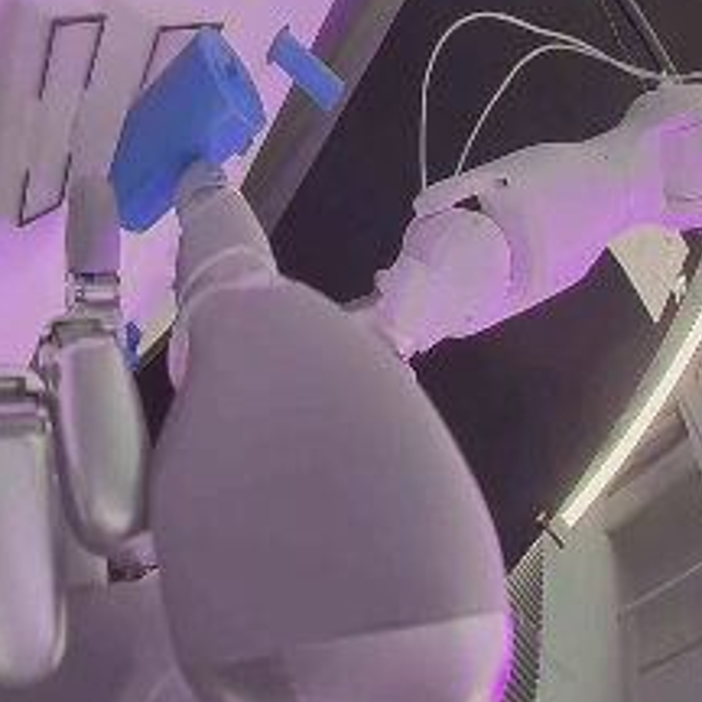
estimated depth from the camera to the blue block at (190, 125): 11.5 cm.
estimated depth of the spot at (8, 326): 14.0 cm.
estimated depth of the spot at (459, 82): 69.0 cm.
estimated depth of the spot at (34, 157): 9.0 cm.
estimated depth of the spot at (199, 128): 11.6 cm.
